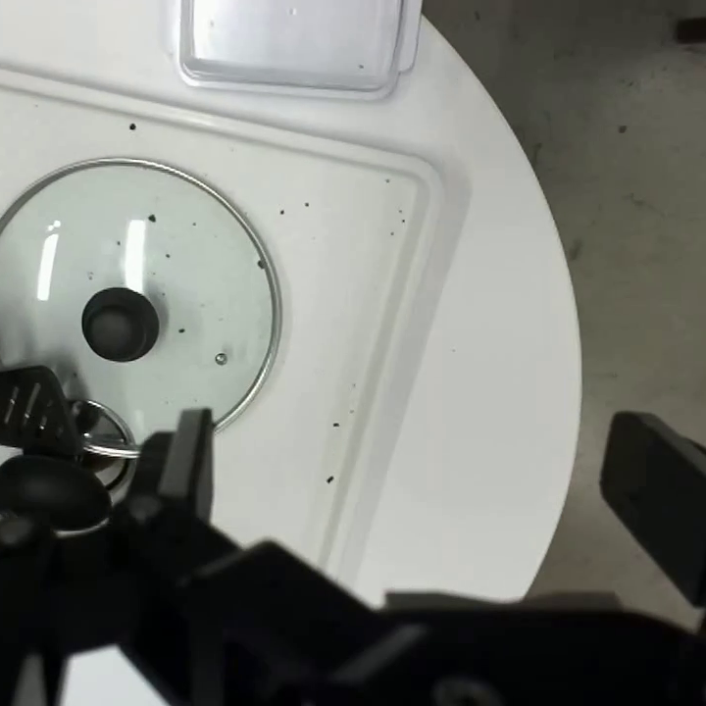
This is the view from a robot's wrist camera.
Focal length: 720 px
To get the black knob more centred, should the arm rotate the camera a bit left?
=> yes
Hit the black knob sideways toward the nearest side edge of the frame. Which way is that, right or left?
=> left
